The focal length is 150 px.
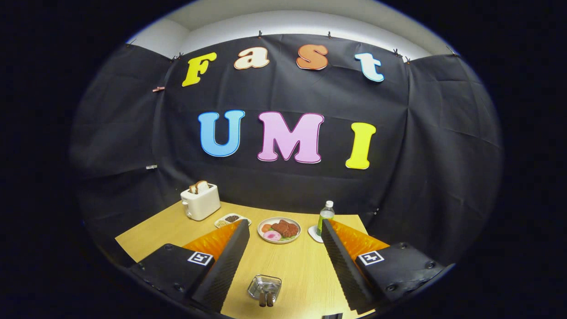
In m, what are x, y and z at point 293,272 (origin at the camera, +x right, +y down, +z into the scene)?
(0.028, 0.434, 0.366)

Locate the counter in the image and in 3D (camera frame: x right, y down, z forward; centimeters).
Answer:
[294, 267], at (3.3, 43.0, 39.1)

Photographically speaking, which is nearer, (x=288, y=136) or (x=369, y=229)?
(x=288, y=136)

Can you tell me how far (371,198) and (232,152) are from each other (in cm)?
92.4

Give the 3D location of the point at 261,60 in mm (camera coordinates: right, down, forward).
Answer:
(-143, -692, 719)

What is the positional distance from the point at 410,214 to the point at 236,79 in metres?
1.450

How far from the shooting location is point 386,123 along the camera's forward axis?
698 millimetres

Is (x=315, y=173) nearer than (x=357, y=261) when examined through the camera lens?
No

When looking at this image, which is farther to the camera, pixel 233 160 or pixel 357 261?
pixel 233 160

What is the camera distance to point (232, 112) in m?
0.806

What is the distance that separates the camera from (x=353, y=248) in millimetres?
79

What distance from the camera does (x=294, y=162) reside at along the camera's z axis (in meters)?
0.820

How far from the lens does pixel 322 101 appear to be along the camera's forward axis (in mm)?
729

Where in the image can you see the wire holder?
(264,288)

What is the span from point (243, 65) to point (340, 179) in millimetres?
998

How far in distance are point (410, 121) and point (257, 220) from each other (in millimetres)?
1129

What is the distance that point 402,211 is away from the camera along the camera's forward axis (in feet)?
2.214

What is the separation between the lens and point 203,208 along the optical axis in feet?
2.270

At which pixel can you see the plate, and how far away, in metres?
(279, 230), 0.608 metres

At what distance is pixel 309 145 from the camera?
78.9 cm
